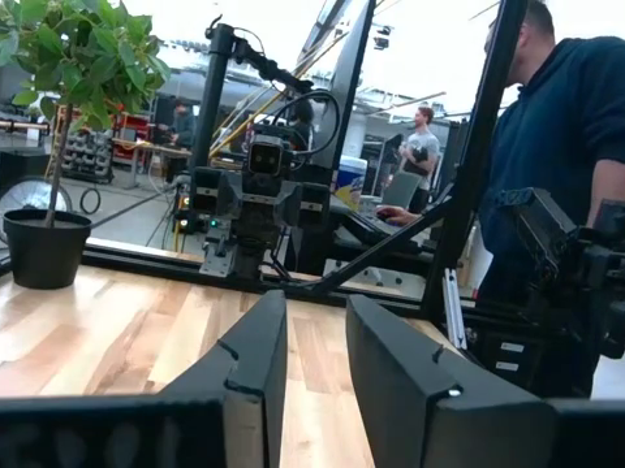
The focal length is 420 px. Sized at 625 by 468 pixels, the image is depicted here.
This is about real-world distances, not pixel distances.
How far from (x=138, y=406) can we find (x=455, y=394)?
44 millimetres

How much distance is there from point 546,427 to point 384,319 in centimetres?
4.9

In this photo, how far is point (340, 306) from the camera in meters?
0.718

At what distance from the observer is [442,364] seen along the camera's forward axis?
0.229 ft

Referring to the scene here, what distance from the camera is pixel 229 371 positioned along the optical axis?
0.064 m

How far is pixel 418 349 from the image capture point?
0.075 metres

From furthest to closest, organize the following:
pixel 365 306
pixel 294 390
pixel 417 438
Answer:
pixel 294 390 → pixel 365 306 → pixel 417 438

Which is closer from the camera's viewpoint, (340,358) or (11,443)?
(11,443)

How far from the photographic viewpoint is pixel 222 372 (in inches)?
2.54

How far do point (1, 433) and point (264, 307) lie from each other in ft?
0.198

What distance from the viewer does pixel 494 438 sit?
4.7 centimetres

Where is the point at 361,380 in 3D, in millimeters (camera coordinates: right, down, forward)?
(10, 32, 91)

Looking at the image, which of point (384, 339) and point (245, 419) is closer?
point (245, 419)

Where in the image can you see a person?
(573,130)

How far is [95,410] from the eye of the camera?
0.112 ft

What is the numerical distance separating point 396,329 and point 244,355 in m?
0.031

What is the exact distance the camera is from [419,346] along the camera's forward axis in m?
0.077

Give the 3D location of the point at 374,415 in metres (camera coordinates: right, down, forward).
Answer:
(0.012, 0.036, 0.084)
